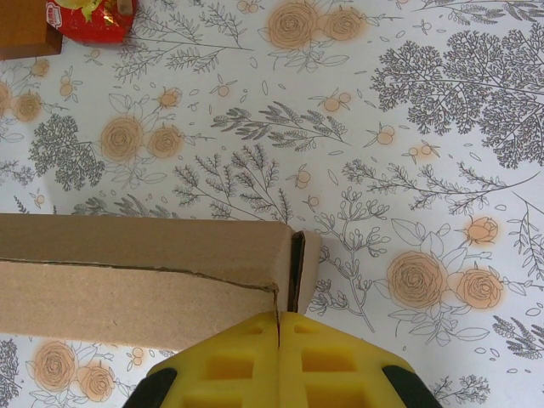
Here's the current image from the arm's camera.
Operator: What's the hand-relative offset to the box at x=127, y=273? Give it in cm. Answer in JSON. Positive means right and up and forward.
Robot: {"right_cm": -4.8, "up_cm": 0.7, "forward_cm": 1.7}
